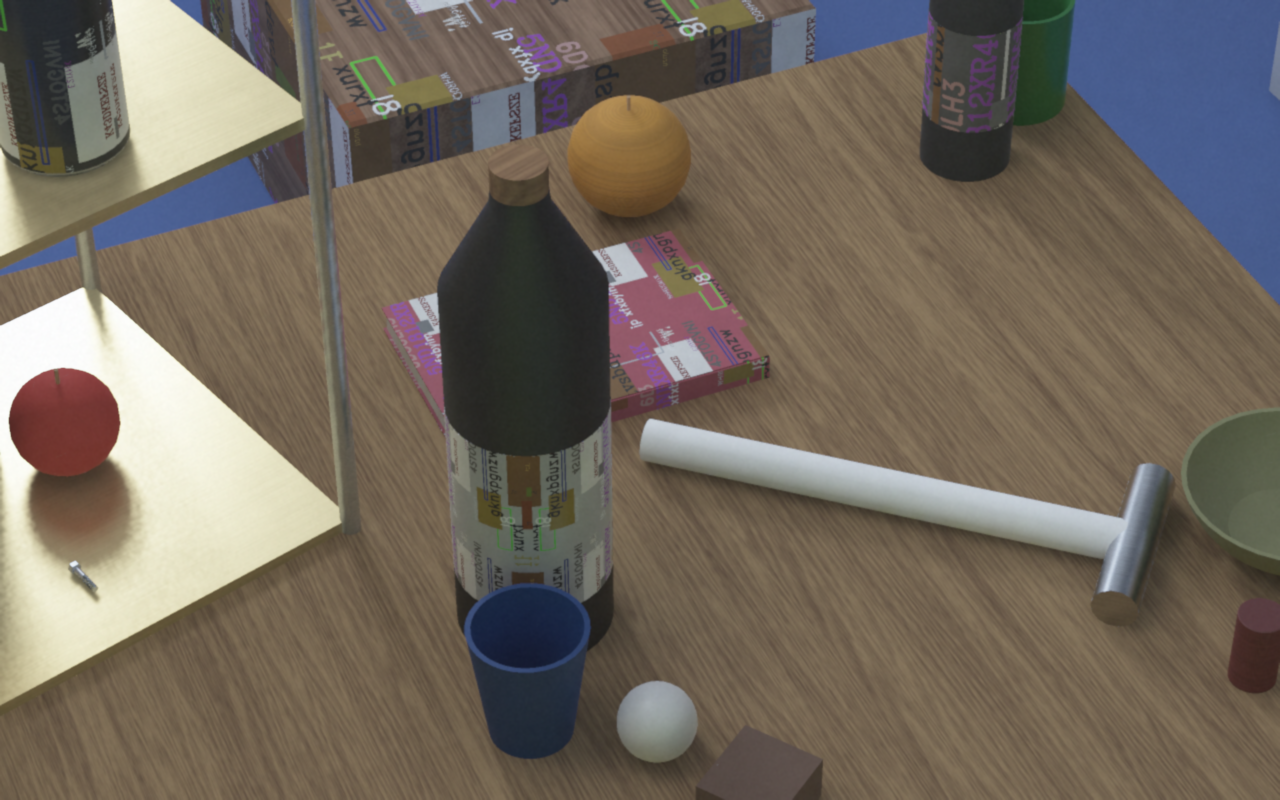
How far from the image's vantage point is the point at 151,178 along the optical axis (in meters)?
1.56

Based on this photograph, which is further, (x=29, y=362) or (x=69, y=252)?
(x=69, y=252)

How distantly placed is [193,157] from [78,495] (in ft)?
1.01

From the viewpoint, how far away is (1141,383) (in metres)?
1.89

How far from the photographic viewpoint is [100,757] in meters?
1.66

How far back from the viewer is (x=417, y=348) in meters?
1.89

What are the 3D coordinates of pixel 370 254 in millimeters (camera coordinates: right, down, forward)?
(-172, -93, 1985)

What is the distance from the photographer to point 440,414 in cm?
185.5

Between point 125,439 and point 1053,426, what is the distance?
0.55m

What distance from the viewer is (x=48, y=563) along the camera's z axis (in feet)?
5.77

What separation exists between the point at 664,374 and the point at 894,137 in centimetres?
30.7

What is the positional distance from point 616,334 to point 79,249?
1.111ft

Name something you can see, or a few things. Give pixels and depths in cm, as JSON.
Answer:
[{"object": "hammer", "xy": [947, 504], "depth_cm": 177.3}, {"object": "bottle", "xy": [528, 398], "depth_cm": 158.0}]

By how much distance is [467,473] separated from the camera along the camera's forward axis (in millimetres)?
1631

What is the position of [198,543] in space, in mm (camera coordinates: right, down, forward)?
(-252, 82, 1772)

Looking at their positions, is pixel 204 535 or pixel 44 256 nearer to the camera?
pixel 204 535

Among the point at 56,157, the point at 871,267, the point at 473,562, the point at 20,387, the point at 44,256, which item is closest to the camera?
the point at 56,157

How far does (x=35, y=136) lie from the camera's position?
5.053ft
